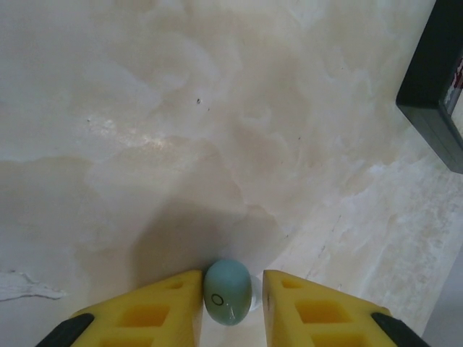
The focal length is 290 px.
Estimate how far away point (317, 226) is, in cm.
12.8
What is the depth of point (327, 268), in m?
0.145
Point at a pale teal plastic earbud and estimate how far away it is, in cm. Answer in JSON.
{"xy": [227, 288], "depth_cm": 8.4}
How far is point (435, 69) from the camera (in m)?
0.131
